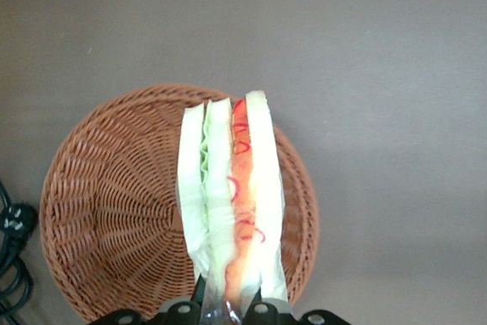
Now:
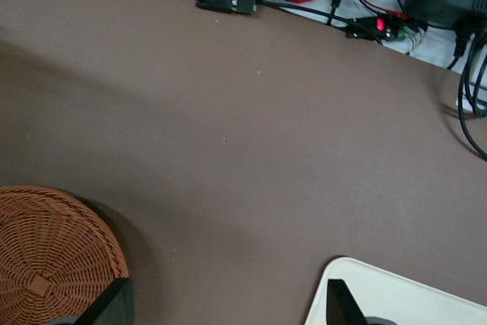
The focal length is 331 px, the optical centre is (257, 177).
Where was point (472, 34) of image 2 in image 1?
out of view
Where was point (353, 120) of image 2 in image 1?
out of view
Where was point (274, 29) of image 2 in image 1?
out of view
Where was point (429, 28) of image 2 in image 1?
out of view
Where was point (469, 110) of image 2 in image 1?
out of view
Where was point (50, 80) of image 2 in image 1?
out of view
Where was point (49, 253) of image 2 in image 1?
hidden
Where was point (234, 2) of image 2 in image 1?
out of view
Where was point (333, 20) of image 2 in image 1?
out of view
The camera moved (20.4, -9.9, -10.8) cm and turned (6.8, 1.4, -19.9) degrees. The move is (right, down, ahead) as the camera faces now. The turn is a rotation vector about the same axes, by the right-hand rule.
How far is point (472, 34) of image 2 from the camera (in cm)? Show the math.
Same point in image 1: out of view, so can't triangulate
Estimated depth ≈ 47.7 cm
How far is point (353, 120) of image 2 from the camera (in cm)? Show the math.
Same point in image 1: out of view, so can't triangulate
Estimated depth ≈ 49.8 cm
